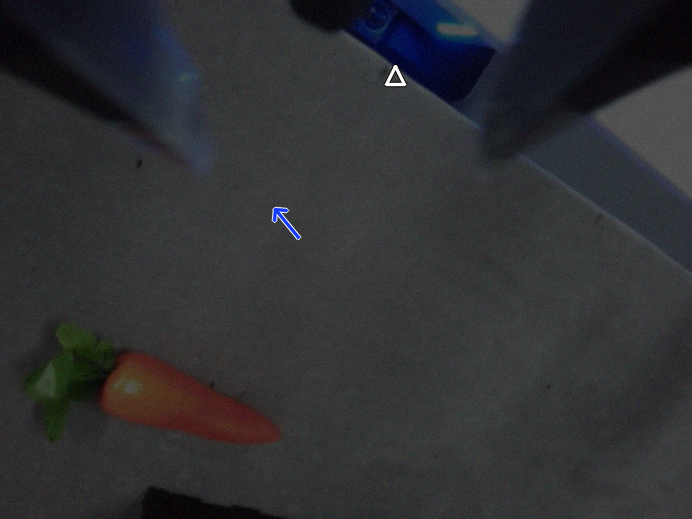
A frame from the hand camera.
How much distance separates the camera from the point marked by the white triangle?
33.0 cm.
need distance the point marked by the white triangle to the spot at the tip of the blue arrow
11.7 cm.
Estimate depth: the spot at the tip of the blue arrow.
33.8 cm.
